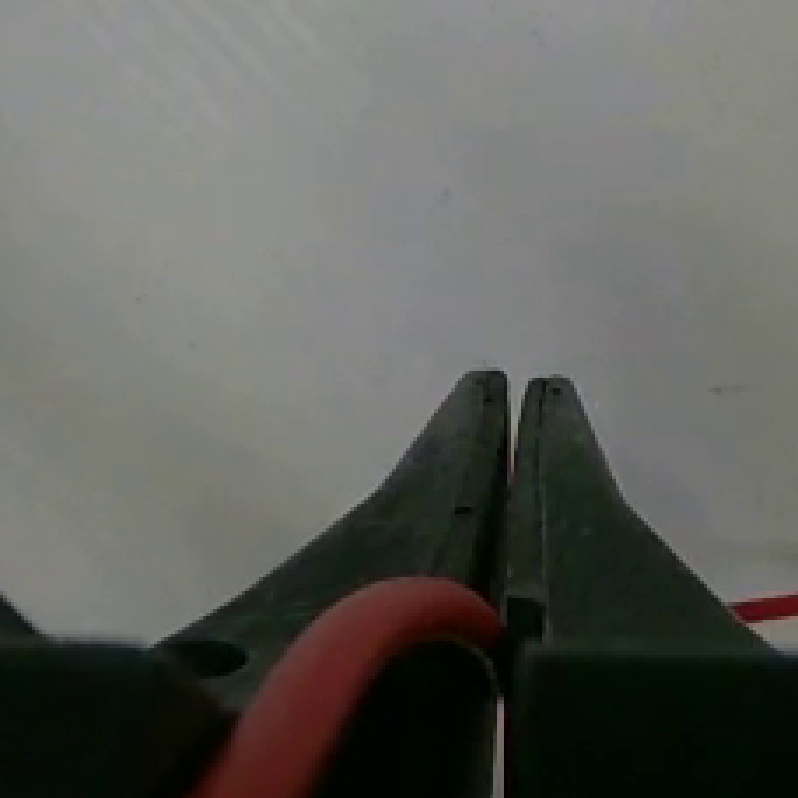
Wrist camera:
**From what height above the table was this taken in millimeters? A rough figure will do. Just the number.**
212

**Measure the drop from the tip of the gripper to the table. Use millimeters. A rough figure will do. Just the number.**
68

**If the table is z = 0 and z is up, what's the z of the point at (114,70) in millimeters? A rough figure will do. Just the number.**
0

